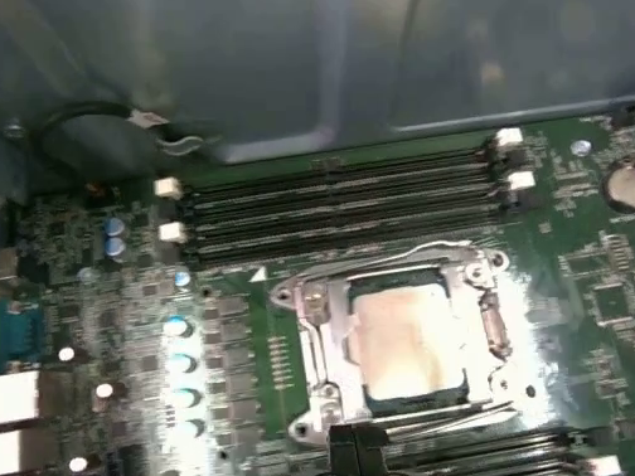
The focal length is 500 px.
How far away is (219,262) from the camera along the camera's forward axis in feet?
0.71

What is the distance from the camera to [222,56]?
0.17 m

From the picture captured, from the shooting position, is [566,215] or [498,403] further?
[566,215]

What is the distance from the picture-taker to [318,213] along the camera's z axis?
0.722 feet

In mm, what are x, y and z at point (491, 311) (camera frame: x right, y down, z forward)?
(72, 30, 204)

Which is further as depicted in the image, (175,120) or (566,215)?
(566,215)

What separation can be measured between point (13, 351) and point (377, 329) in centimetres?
14.6

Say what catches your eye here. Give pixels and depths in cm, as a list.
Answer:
- cpu cover (490, 328): 20.3 cm
- green motherboard (630, 276): 21.4 cm

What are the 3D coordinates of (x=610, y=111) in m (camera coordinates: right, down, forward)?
(0.139, -0.060, 0.237)

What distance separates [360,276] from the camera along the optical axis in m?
0.21

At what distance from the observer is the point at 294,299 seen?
211mm

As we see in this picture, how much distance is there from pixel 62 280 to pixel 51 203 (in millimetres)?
37

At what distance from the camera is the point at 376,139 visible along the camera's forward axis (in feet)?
0.76

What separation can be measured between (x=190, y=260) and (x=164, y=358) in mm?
43

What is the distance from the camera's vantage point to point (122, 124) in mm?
189

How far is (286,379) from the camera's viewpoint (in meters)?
0.20

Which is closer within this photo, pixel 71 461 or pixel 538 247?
pixel 71 461

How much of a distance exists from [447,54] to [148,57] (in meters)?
0.10
